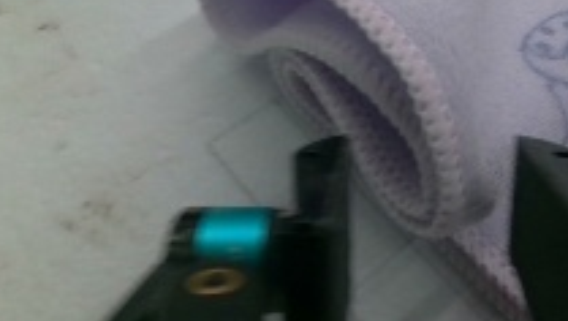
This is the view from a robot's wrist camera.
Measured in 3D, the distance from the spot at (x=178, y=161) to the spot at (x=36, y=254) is 3.4 cm.
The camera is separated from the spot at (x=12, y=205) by 13.6 cm.
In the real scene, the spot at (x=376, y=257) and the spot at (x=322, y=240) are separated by 5.8 cm, point to point.
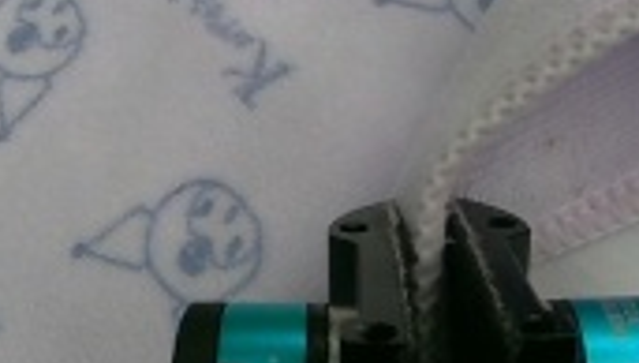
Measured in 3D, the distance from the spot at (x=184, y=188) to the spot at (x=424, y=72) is 4.1 cm.
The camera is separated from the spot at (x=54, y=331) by 12.0 cm.
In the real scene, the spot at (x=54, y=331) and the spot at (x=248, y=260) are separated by 3.2 cm, point to point.
